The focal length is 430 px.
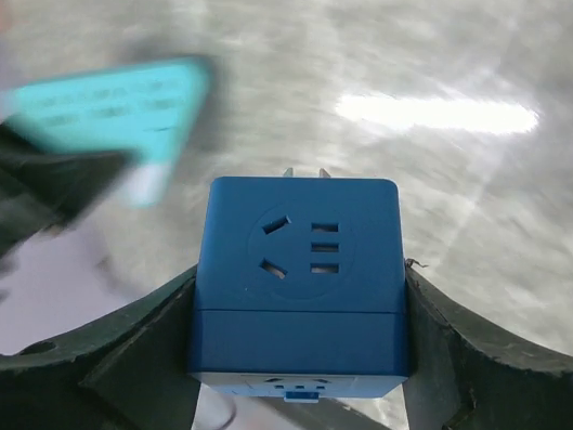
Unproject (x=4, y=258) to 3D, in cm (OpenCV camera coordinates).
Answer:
(-25.2, 3.9, 39.7)

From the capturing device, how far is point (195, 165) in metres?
0.45

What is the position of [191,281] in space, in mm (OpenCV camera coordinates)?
(-27, 19, 123)

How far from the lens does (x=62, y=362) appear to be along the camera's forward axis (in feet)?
0.22

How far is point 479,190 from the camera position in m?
0.25

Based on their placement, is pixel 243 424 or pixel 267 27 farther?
pixel 243 424

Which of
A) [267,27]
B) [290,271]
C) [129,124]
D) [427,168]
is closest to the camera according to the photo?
[290,271]

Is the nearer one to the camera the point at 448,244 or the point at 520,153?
the point at 520,153

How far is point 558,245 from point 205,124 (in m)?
0.31

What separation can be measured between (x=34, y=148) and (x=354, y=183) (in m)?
0.34

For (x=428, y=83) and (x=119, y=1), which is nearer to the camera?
(x=428, y=83)

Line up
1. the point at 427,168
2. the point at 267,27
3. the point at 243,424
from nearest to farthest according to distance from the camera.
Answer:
the point at 427,168
the point at 267,27
the point at 243,424

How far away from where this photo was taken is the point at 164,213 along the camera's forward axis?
22.29 inches

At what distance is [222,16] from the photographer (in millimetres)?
321

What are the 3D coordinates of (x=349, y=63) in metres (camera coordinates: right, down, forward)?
(0.040, -0.096, 0.268)

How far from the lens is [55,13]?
488mm

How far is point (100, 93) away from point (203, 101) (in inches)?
3.33

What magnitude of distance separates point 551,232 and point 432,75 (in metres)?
0.11

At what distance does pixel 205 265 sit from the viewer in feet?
0.40

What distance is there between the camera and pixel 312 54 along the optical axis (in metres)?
0.28

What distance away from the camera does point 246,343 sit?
0.11 metres

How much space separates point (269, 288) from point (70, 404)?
5.8 centimetres

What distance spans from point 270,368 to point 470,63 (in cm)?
19.1
